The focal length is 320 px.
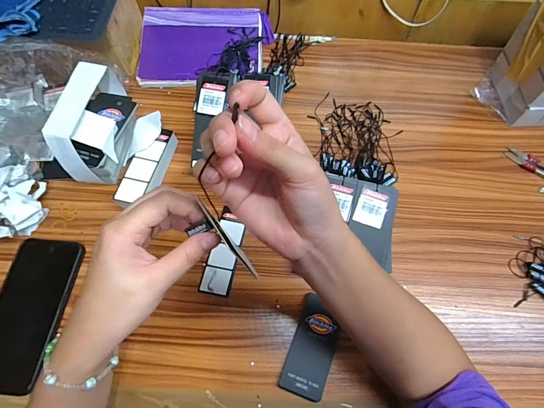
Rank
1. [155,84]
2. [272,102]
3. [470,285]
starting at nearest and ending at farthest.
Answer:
[272,102] < [470,285] < [155,84]

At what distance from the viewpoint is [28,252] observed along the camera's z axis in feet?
1.454

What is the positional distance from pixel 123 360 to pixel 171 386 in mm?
65

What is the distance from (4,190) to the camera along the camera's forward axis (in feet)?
1.426

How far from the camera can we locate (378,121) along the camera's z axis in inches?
20.22

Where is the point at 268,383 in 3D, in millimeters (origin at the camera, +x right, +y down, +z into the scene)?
(-3, 204, 369)

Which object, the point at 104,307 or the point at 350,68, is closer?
the point at 104,307

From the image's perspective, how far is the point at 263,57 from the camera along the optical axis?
57.4 cm

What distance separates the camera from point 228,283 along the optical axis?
41.3cm

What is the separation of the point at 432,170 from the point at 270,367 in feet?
1.165

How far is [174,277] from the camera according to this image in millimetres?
229

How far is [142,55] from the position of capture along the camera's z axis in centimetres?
56.9

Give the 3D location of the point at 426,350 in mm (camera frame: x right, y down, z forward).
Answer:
(133, 125, 269)

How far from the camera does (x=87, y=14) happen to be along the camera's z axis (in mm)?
470

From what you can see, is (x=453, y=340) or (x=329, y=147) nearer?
(x=453, y=340)

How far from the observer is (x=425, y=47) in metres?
0.576

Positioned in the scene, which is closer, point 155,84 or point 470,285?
point 470,285

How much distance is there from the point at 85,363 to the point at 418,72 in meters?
0.610

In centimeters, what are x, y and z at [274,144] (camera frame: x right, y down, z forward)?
(0.2, -3.5, 18.9)

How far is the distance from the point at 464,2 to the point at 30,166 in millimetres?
732

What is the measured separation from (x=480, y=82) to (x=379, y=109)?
0.620 ft

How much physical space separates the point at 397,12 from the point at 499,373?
58.0 centimetres

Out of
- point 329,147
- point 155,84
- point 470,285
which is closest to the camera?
point 470,285
